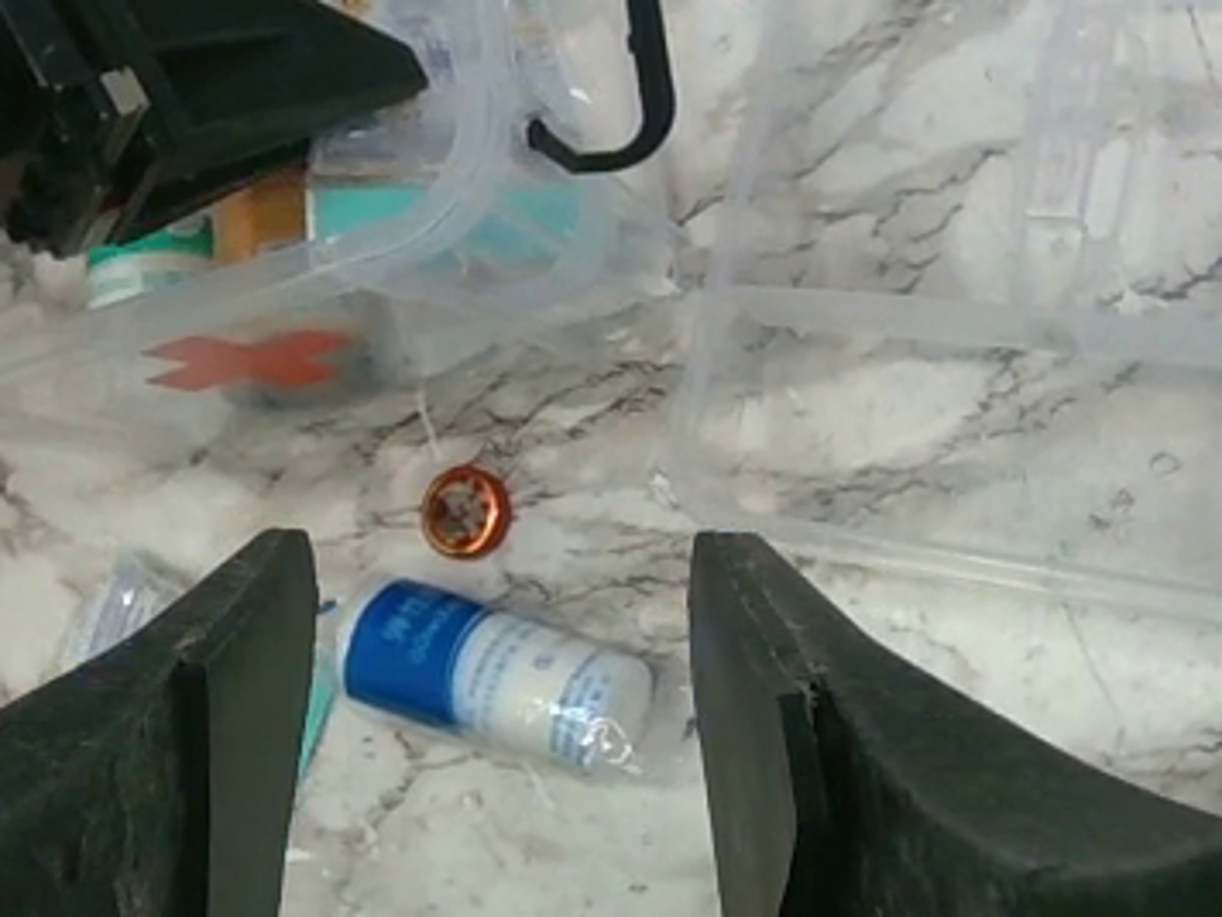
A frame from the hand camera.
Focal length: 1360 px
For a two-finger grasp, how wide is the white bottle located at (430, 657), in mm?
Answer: About 32 mm across.
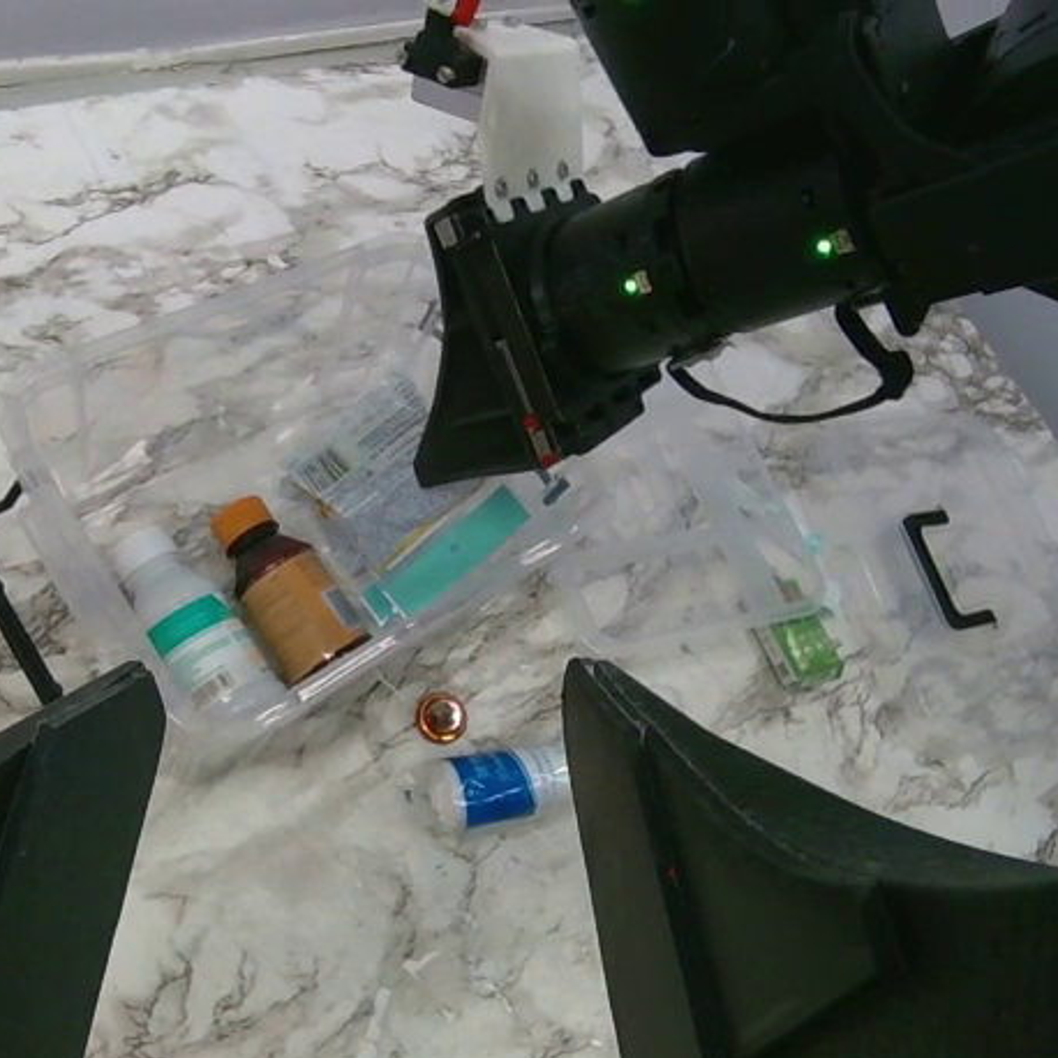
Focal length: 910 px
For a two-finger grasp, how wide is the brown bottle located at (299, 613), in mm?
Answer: About 42 mm across.
